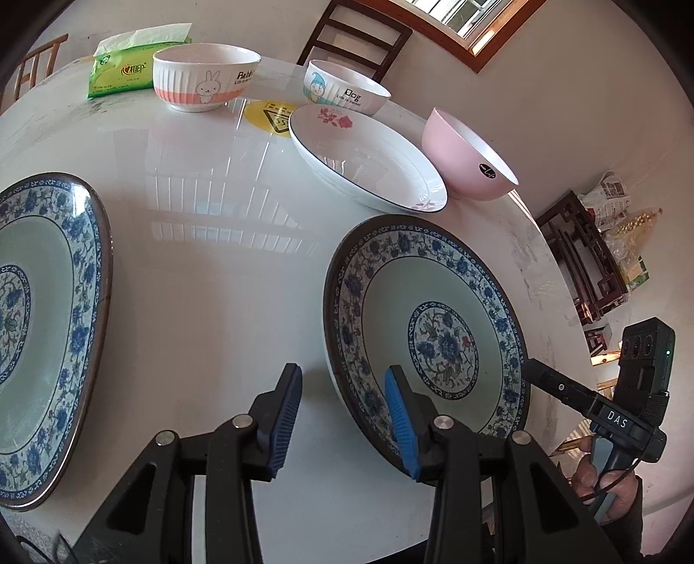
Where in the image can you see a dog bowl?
(347, 87)

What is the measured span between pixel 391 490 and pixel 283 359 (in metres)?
0.095

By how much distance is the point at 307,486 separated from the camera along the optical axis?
4.04 inches

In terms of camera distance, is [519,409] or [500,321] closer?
[519,409]

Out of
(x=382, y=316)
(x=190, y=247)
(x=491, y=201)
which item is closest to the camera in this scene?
(x=190, y=247)

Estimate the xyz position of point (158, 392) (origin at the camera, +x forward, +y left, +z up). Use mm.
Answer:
(93, 82, -41)

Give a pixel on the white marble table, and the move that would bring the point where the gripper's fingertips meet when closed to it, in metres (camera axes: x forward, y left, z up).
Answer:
(208,260), offset (0.003, 0.074, 0.057)

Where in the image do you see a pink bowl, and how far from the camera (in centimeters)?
(472, 156), 23.3 centimeters

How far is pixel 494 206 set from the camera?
414 millimetres

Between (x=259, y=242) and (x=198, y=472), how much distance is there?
0.418 feet

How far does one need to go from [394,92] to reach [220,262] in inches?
47.21

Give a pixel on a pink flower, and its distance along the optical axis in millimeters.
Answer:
(342, 122), 253 millimeters

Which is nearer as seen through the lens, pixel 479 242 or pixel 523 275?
pixel 479 242

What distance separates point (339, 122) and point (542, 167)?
1845mm

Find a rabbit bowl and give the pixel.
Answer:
(203, 78)

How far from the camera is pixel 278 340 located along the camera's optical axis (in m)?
0.132

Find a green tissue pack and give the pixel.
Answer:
(126, 65)

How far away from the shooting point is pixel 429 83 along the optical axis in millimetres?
842

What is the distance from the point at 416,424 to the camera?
0.246 ft

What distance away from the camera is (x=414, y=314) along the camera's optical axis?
175 mm

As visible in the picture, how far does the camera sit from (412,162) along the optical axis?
0.272m

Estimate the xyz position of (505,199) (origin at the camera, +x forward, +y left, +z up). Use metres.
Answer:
(0.500, -0.377, 0.233)

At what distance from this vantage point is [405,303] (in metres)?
0.175
